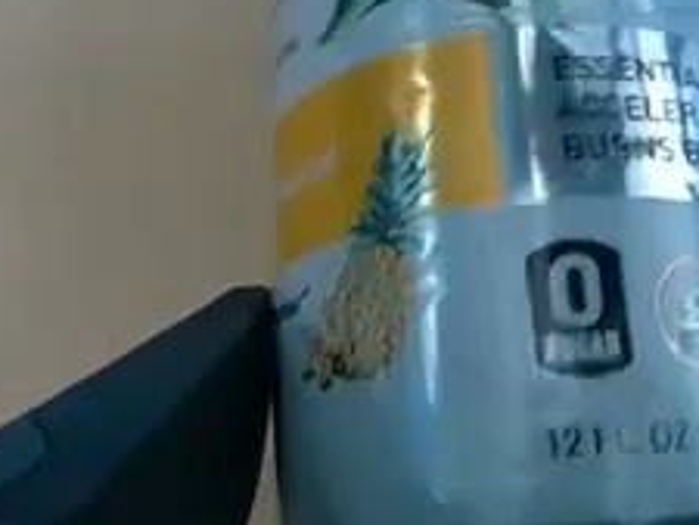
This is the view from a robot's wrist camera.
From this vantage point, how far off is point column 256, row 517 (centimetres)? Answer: Maybe 14.1 cm.
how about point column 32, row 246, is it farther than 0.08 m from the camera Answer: yes
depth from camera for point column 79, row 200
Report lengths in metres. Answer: 0.147 m, roughly.
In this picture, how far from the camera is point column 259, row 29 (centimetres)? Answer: Estimated at 15.6 cm.
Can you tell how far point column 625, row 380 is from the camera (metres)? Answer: I'd say 0.082 m.
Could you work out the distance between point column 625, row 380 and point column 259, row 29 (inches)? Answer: They're about 3.7 in apart.
